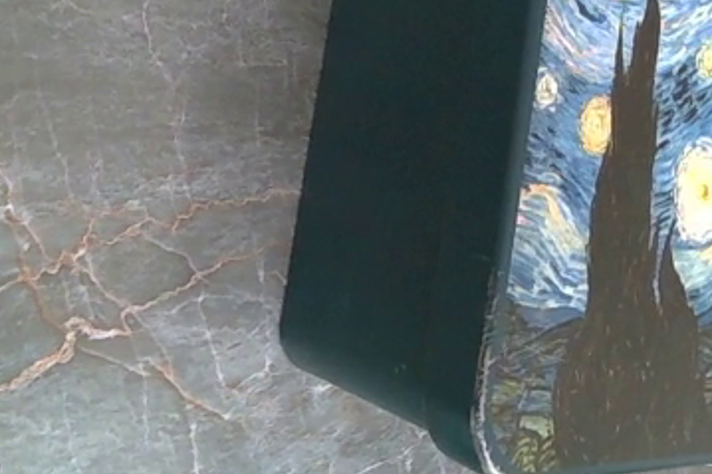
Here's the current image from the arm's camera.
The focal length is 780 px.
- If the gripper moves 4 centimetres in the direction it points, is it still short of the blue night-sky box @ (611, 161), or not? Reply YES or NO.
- YES
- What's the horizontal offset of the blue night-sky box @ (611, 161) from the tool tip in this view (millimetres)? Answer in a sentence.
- Measured left/right from the fingertips, the blue night-sky box @ (611, 161) sits 47 millimetres to the right.
